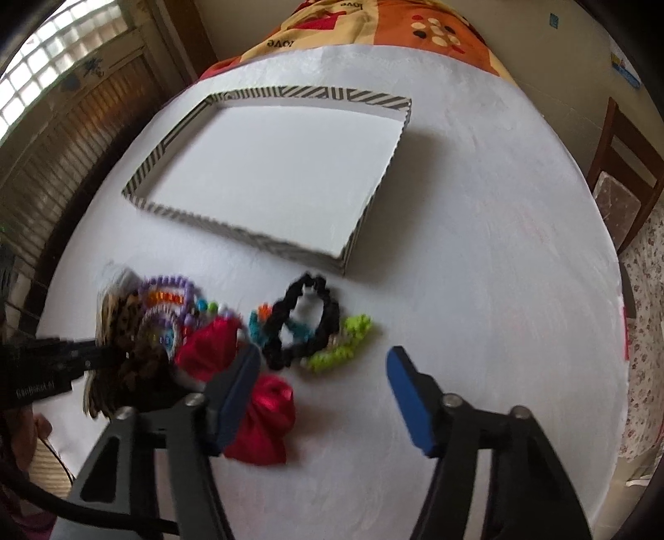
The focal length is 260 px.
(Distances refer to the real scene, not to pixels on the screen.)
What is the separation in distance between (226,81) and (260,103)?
0.449 feet

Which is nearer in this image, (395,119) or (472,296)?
(472,296)

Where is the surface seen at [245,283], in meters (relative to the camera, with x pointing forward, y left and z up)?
(0.206, 0.062, 0.000)

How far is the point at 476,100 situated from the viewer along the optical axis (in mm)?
253

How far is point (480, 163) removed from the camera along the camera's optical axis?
0.229 meters

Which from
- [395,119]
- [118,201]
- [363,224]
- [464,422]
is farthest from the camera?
[118,201]

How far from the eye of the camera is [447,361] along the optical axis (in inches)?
6.27

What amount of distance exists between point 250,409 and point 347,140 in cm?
28.5

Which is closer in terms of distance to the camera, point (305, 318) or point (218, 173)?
point (305, 318)

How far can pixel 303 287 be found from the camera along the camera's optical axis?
0.196 meters

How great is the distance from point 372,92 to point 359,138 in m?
0.065

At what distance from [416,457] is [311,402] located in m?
0.085

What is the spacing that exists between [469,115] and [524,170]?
11.3 cm

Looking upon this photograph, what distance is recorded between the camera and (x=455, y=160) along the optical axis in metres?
0.235

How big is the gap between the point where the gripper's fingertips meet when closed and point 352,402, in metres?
0.057

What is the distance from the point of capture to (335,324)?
0.522 feet

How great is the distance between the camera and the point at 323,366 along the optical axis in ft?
0.544

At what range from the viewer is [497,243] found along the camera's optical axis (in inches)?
7.43

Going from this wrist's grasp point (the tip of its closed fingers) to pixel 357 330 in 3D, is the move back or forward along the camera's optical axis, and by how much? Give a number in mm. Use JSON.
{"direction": "forward", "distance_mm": 35}

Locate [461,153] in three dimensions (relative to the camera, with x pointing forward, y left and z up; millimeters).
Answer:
(238, -167, 154)

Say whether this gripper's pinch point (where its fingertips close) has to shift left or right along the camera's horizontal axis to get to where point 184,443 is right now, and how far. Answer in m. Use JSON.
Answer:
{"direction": "left", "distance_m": 0.038}

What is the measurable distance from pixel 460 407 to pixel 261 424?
0.395 ft

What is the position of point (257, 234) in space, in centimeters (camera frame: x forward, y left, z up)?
(18.5, 4.8, 3.7)

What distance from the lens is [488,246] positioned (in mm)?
189

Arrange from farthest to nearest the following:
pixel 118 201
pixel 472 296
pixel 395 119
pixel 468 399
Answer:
pixel 118 201 > pixel 395 119 > pixel 472 296 > pixel 468 399

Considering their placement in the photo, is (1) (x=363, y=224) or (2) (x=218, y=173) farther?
(2) (x=218, y=173)

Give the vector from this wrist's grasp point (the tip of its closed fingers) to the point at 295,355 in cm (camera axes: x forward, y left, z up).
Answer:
(1.8, 1.6, -0.7)
